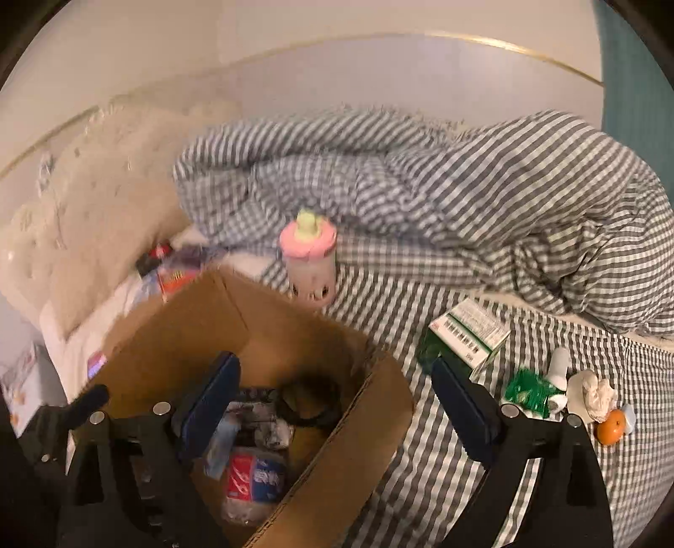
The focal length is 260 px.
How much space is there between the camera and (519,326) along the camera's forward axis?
0.347 m

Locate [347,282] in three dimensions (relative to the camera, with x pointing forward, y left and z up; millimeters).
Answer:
(477, -18, 1)

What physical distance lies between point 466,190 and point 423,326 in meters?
0.216

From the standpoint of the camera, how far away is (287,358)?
1.118 ft

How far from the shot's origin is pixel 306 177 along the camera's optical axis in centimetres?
44.6

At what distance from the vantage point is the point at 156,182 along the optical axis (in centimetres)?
73.0

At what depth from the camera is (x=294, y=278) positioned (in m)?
0.401

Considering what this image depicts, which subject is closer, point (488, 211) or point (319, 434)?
point (319, 434)

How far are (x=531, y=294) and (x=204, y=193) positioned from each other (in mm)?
655

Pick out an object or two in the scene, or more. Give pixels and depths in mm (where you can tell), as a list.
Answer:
- green-and-white carton (472, 333): 262 mm
- checked bed (421, 463): 234 mm
- pink-capped bottle (309, 257): 360 mm
- orange (611, 426)

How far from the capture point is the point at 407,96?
0.923 m

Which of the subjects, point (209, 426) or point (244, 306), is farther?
point (244, 306)

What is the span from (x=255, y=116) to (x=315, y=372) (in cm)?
154.0

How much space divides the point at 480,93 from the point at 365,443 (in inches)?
49.47

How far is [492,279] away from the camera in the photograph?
401 mm

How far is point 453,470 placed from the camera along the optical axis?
21.9 centimetres

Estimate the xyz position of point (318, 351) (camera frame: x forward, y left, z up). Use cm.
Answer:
(26.4, 2.0, -7.1)

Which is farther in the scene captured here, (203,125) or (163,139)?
(203,125)
